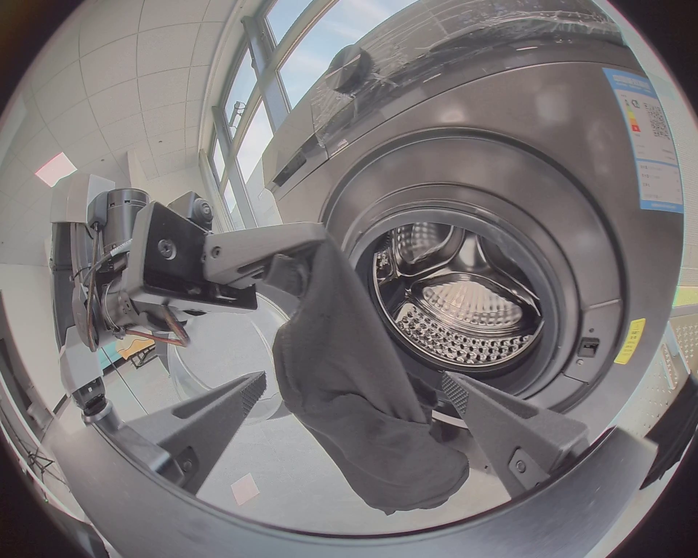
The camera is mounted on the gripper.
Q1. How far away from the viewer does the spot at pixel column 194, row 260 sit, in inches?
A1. roughly 3.5 in

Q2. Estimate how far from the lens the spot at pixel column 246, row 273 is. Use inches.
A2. roughly 4.0 in

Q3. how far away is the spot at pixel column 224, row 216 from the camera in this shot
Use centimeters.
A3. roughly 316.2 cm

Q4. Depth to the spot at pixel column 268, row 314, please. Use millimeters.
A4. roughly 332 mm

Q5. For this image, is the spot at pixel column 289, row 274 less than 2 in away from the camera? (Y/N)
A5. N

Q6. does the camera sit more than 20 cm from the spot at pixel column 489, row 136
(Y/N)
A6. N

